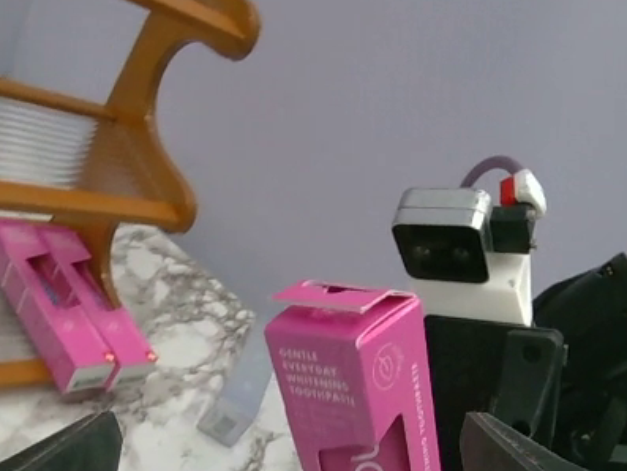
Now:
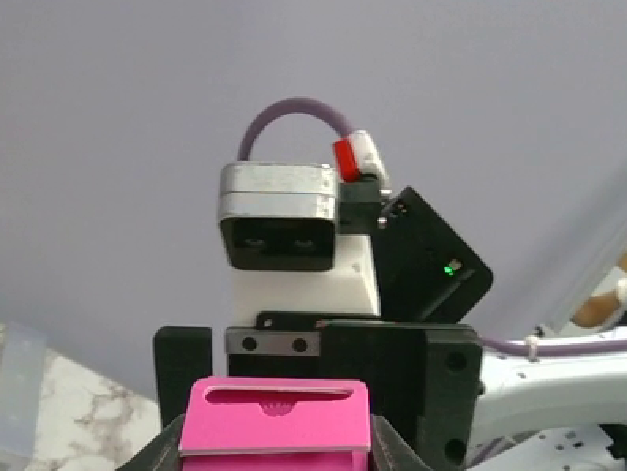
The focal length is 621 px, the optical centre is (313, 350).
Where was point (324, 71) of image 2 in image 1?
[592, 117]
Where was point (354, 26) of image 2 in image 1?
out of view
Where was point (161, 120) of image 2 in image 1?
[424, 152]
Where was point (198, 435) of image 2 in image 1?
moved
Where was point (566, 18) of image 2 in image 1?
out of view
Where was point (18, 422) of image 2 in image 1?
[250, 390]
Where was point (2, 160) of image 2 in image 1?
[284, 174]
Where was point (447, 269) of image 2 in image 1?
moved
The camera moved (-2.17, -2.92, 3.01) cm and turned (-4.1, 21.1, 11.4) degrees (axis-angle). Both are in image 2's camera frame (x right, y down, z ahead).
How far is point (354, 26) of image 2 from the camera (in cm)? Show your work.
Same point in image 1: out of view, so can't triangulate
Depth by eye ≈ 60.8 cm
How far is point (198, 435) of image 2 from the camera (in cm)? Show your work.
Same point in image 1: it moved, so can't triangulate
Depth by eye ≈ 12.0 cm
